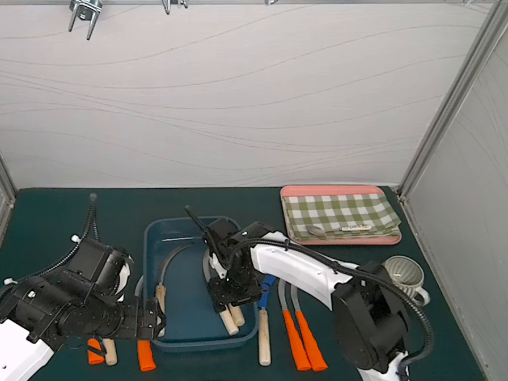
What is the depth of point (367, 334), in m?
0.554
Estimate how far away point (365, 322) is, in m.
0.554
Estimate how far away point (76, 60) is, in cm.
96.0
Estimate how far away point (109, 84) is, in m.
0.993
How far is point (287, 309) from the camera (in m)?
0.985
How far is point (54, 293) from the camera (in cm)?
48.7
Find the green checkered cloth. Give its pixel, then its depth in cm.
(324, 217), 116.8 cm
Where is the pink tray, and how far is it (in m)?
(287, 191), 1.240 m
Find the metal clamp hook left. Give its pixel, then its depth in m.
(84, 4), 0.812 m
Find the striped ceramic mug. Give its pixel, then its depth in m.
(406, 273), 1.025 m
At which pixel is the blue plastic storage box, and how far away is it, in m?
(175, 259), 1.079 m
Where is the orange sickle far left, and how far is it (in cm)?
(94, 356), 89.1 cm
